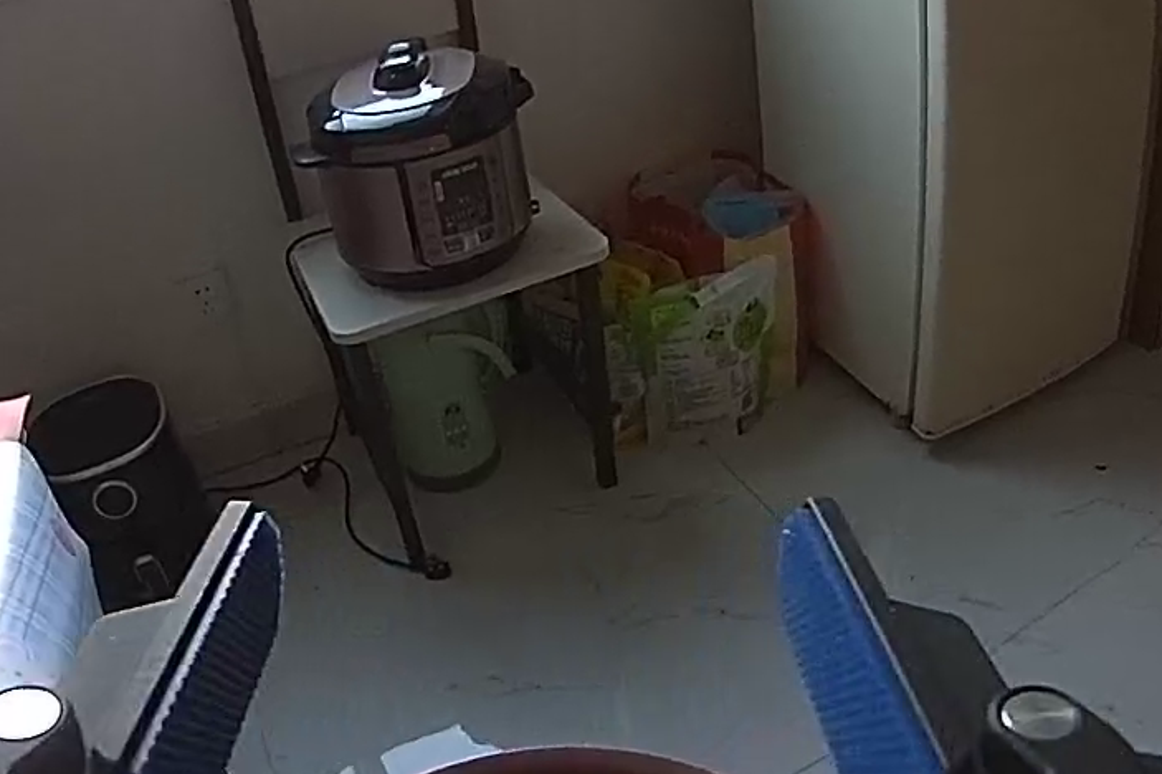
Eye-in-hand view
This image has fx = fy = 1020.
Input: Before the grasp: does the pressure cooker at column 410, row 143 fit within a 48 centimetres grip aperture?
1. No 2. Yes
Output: 2
